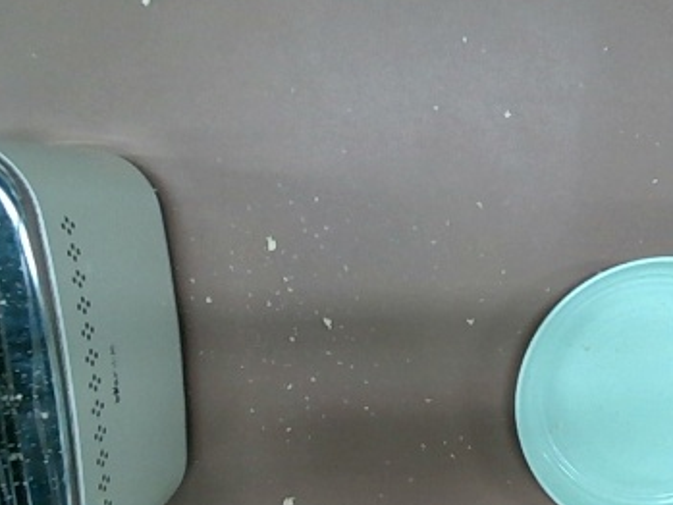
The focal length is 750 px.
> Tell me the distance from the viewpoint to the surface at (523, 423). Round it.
~0.49 m
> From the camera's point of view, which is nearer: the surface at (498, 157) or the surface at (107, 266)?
the surface at (107, 266)
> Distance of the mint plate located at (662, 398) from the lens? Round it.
~0.49 m
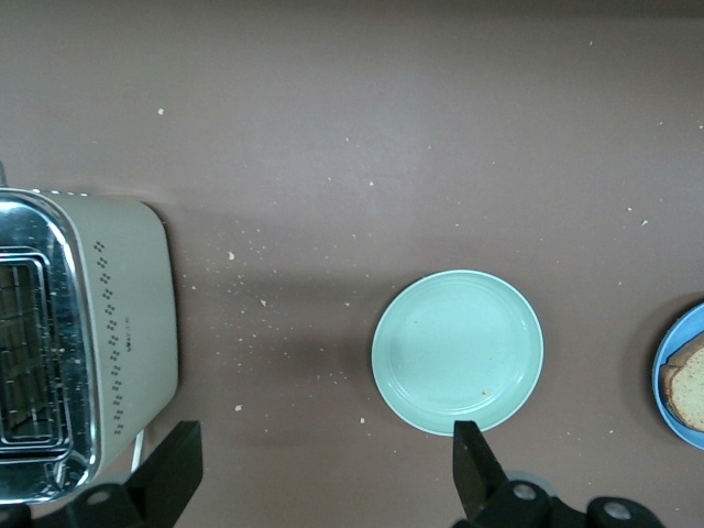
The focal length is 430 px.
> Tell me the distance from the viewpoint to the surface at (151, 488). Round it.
~0.11 m
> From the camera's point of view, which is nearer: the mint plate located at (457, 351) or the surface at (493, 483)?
the surface at (493, 483)
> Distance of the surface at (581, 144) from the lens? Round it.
~0.48 m
